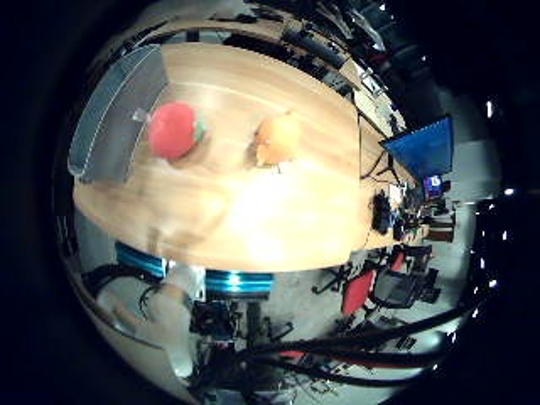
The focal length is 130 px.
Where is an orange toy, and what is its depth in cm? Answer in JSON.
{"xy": [279, 134], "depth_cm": 22.9}
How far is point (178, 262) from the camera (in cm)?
25.5
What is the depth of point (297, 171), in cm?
36.9
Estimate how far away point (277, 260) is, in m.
0.318
